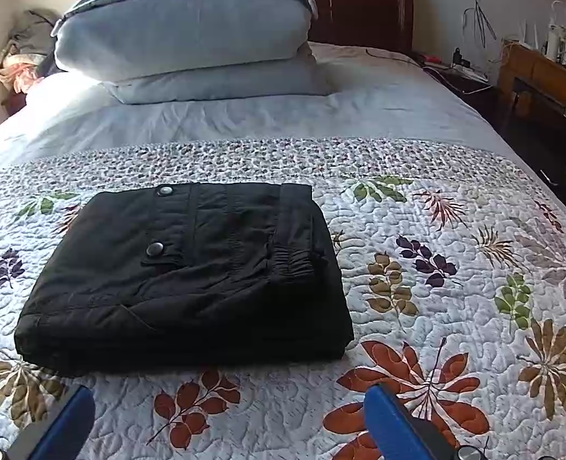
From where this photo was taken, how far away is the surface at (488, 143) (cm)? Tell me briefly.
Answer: Roughly 76.2 cm from the viewpoint.
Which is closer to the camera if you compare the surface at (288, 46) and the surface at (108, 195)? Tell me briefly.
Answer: That's the surface at (108, 195).
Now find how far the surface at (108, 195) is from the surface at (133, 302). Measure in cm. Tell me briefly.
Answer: Straight line: 20.5 cm.
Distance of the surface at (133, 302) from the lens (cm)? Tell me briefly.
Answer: Approximately 26.4 cm.
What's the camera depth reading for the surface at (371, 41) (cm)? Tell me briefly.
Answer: About 162.7 cm from the camera.
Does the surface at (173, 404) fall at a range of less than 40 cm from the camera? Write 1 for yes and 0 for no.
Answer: 1
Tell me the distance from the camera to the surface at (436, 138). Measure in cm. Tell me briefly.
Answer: Approximately 72.8 cm.
